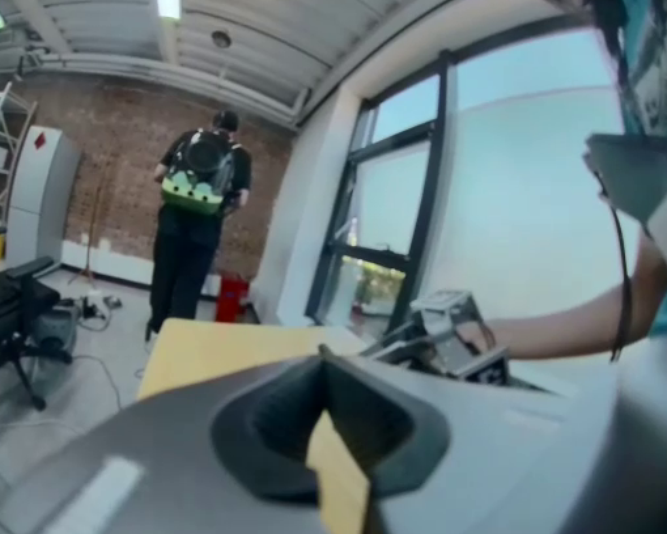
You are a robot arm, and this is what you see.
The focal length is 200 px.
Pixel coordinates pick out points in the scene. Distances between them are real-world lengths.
The estimated distance from the spot at (302,295) to the spot at (302,136) is 204 cm.
The distance between the lens and the spot at (143,327) is 128 cm.
Measured point to point, the spot at (143,327) and the spot at (297,302) are 144 cm apart.
Relative to the camera, the spot at (302,295) sits at a depth of 180 cm.
The estimated depth of the spot at (297,302) from the camera is 179 cm.
